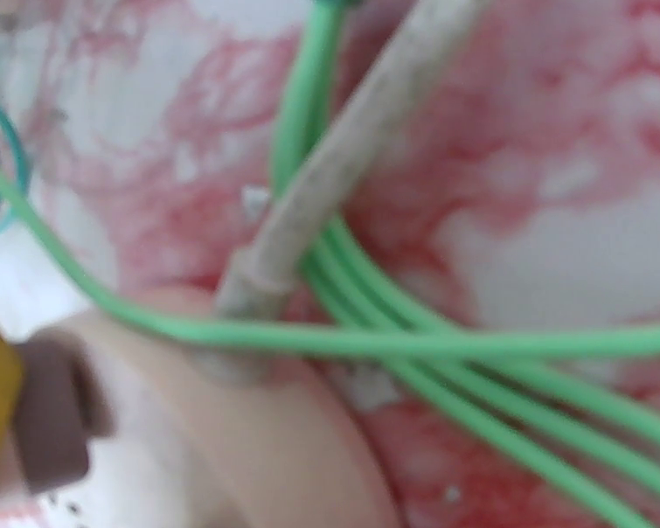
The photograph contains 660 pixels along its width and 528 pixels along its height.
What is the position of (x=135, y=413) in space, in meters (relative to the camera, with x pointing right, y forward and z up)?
(-0.031, 0.088, -0.024)

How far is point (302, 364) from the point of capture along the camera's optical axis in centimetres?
9.9

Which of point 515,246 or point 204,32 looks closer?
point 515,246

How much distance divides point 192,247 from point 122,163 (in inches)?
1.12

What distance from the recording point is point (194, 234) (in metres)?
0.113

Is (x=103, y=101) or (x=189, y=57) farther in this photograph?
(x=103, y=101)

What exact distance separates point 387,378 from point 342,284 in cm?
1.8

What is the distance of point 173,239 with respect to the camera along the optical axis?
4.62 inches

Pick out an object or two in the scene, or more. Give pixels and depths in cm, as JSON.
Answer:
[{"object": "socket", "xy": [301, 482], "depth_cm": 8.5}]

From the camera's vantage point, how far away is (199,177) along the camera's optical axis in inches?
4.26

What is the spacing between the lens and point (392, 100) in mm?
70

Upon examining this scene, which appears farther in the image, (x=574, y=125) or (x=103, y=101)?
(x=103, y=101)

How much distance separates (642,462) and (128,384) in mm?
78

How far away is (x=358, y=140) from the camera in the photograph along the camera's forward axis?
0.240ft

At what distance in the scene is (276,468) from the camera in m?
0.084

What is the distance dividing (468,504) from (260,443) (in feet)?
0.116

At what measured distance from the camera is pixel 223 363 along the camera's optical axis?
0.088m

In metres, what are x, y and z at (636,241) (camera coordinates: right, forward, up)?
(0.038, 0.064, 0.003)
